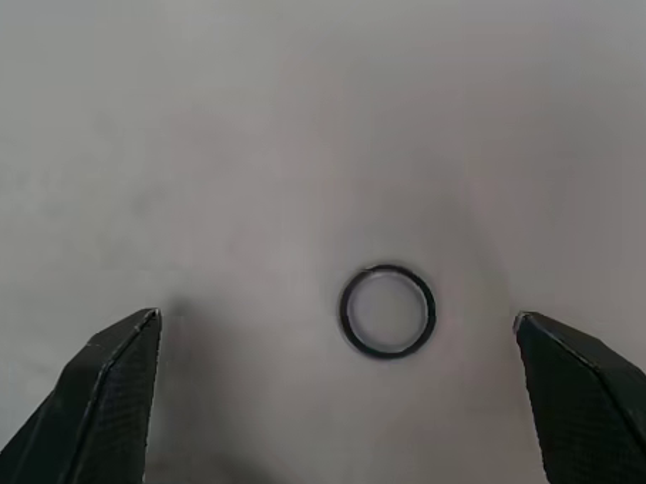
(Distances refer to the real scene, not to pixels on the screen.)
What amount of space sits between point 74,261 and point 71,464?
5.6cm

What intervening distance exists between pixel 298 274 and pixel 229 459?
37mm

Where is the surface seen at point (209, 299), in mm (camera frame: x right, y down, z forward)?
(-22, 11, 110)

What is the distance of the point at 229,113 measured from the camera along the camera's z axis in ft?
0.387

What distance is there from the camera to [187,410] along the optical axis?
10.4 centimetres

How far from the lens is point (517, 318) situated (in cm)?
10.9

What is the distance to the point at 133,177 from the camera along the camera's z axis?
0.375 feet

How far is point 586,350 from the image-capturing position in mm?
88

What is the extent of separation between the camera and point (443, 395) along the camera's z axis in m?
0.107

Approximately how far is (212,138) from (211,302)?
34 mm

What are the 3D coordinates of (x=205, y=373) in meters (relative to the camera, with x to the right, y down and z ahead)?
(-0.023, 0.025, 0.107)

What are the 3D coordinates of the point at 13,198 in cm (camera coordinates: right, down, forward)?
(-6.5, -0.9, 11.2)

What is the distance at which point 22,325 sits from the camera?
0.107 metres

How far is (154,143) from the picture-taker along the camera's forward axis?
4.56 inches

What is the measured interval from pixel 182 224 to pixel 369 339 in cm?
4.4

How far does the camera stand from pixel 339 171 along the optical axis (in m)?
0.116

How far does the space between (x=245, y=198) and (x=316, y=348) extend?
1.31 inches

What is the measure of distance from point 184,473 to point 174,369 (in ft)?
0.062
